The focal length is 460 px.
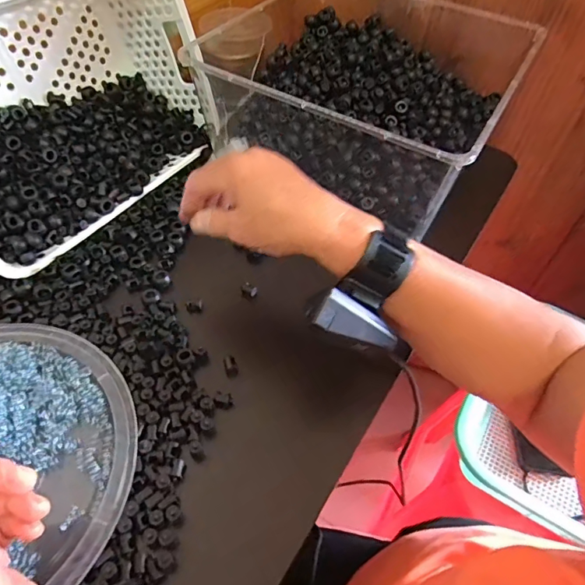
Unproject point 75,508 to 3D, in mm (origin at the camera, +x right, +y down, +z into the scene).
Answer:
(-149, 148, 322)

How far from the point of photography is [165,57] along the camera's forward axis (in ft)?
1.790

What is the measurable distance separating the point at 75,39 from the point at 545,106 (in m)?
0.626

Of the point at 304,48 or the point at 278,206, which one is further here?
the point at 304,48

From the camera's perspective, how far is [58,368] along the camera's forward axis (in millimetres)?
379

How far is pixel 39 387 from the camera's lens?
0.369 metres

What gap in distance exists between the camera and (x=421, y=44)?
63.4 centimetres

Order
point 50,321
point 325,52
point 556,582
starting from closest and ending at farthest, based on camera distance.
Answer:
point 556,582, point 50,321, point 325,52

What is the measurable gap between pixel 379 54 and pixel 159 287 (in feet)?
1.253

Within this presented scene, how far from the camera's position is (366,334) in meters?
0.338

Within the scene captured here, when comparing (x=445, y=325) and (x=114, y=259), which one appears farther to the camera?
(x=114, y=259)

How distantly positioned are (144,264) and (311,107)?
0.216 meters

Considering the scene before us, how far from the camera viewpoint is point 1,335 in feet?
1.292

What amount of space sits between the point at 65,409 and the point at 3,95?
338 millimetres

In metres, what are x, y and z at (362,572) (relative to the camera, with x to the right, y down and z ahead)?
(0.060, 0.238, 0.404)

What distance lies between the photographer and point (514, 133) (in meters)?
0.703

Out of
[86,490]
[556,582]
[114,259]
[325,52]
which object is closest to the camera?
[556,582]

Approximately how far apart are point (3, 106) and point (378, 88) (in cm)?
40.8

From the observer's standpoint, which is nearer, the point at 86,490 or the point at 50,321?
the point at 86,490

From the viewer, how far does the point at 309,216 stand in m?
0.329

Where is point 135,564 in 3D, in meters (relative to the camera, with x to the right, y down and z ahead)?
(-0.102, 0.176, 0.306)

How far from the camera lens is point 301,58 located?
57.5cm

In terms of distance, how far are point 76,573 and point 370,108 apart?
502 millimetres
